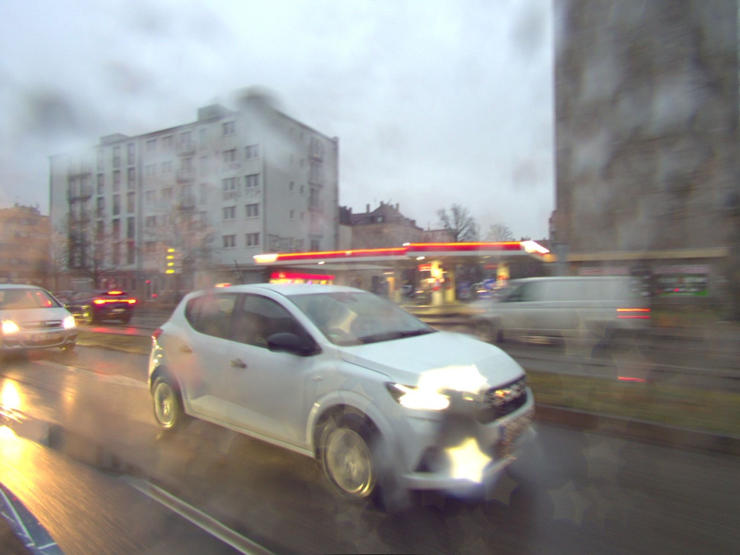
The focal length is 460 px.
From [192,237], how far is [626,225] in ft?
134

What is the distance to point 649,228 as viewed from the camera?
118ft

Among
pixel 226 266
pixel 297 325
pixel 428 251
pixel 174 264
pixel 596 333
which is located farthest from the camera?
pixel 226 266

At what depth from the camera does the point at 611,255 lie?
3689cm

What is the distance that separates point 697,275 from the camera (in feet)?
113

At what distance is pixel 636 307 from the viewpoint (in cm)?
1201

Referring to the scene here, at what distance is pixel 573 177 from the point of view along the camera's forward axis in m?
38.7

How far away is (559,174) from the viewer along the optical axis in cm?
3924

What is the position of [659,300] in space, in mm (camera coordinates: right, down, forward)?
(7529, 573, 11893)

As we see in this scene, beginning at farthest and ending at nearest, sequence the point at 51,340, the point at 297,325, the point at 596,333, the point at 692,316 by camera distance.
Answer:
the point at 692,316, the point at 596,333, the point at 51,340, the point at 297,325

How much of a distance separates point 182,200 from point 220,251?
772cm

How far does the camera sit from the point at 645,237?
36137mm

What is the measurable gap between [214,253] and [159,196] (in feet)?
34.3

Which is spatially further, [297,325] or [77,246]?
[77,246]

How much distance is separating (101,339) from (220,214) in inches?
1440

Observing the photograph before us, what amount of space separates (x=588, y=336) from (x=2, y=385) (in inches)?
556

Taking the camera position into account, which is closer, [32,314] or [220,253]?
[32,314]

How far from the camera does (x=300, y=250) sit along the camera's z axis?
159ft

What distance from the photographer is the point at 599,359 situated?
12.3 metres

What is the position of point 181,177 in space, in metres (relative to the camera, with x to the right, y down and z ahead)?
(-19.94, -10.28, 49.21)

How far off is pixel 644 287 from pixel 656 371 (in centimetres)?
208

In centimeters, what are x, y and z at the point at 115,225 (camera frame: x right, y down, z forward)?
(-3007, -590, 5482)

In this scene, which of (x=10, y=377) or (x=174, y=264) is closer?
(x=10, y=377)
